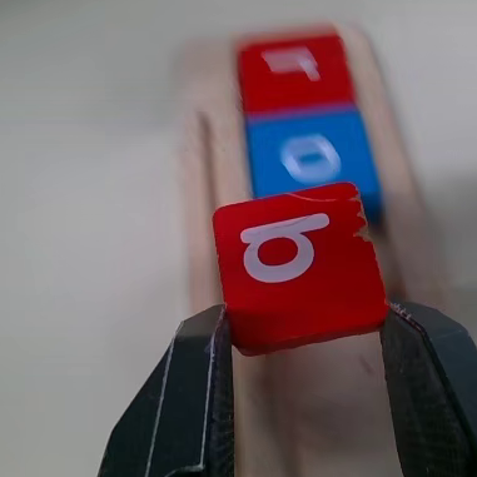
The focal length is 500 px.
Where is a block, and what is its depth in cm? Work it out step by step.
Pixel: (297, 259)
Edge pixels: (222, 283), (373, 253)
Size in pixels = √((373 - 222)² + (283 - 253)²) = 154 px
Actual size ≈ 3.2 cm
Depth = focal length × actual size / size in pixels = 500 × 3.2 / 154 = 10.4 cm
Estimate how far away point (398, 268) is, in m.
0.123
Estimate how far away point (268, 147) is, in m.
0.132
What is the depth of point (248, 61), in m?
0.144
